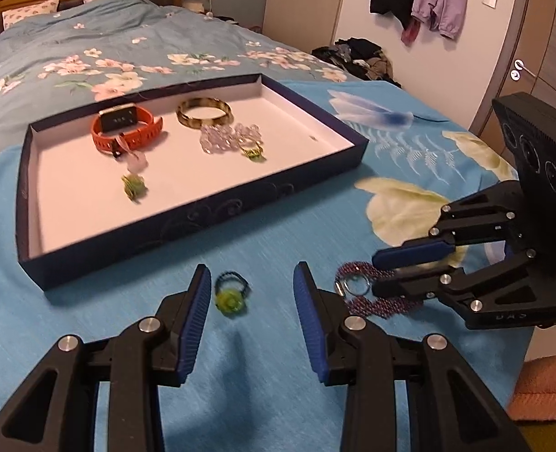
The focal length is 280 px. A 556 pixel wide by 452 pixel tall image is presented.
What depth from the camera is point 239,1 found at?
1.899 meters

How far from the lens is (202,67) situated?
63.3cm

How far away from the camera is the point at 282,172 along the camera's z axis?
0.648 ft

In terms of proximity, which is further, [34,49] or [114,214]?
[34,49]

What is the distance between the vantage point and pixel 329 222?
21.6 cm

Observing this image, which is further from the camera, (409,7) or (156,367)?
(409,7)

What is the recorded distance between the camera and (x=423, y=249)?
17.3 centimetres

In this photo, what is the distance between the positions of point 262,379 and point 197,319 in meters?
0.063

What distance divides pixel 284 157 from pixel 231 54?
2.397ft

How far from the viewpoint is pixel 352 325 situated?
8.2cm

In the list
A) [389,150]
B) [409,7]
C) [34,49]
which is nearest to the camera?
[389,150]

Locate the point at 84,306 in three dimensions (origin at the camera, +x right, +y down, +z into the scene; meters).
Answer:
(-0.111, 0.050, 0.131)

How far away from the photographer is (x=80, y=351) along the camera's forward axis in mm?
60

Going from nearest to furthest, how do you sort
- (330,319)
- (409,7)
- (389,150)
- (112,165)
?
(330,319) < (112,165) < (389,150) < (409,7)

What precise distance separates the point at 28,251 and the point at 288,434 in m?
0.178

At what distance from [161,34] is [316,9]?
1.426 meters

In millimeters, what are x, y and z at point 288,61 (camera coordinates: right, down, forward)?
(42, -520, 785)

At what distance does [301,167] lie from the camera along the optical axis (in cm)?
20.8

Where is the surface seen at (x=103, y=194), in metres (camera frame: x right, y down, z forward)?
(-0.135, -0.022, 0.188)

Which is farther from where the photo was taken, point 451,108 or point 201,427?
point 451,108

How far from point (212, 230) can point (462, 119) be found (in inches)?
65.10

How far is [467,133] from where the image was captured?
0.429m

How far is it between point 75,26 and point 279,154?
1.667 metres
